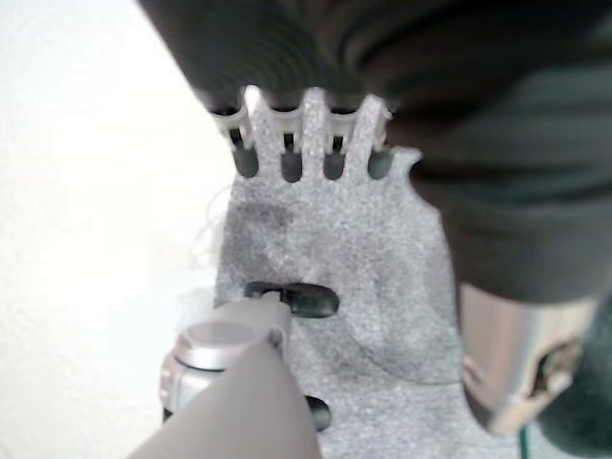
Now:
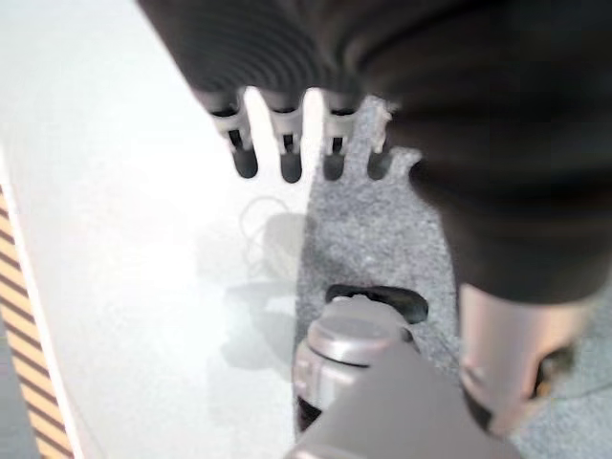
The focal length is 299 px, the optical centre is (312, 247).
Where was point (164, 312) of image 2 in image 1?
[73, 310]
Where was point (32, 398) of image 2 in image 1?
out of view
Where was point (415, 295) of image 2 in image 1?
[327, 291]
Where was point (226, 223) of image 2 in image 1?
[141, 219]
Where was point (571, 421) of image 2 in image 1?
[458, 400]
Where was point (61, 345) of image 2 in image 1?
out of view
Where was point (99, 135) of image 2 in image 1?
[1, 120]
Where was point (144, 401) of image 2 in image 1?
[52, 402]
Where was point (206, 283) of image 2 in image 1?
[119, 280]
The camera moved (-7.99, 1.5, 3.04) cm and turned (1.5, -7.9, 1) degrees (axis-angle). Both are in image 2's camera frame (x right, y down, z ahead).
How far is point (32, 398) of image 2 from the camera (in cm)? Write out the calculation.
In image 1: out of view, so can't triangulate
Depth ≈ 66.0 cm
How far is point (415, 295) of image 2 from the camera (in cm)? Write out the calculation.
In image 1: (327, 291)
Lens distortion: small
Corrected for the turn = (327, 291) rotated by (-1.5, 7.9, -1) degrees = (370, 299)
Disparity in x = 370 - 415 = -45 px
Pixels from centre = 370 - 312 = 58 px
Depth = (focal length × move right - pixels from centre × move ahead) / disparity = (299 × (-7.99) - 58 × 3.04) / (-45) = (-2389.01 - 176.32) / (-45) = -2565.33 / (-45) = 57.0 cm
